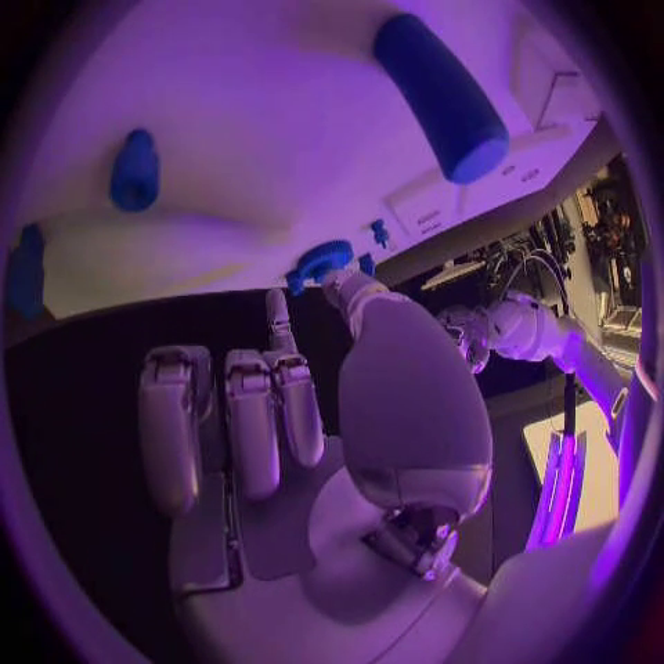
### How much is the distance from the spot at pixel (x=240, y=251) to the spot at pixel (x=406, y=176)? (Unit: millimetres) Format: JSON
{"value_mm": 118}

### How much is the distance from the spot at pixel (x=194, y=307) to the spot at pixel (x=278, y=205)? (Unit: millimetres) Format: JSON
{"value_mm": 128}

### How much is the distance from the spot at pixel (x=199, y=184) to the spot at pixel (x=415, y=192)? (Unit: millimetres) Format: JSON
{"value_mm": 131}

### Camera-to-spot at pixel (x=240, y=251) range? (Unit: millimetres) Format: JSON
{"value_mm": 120}

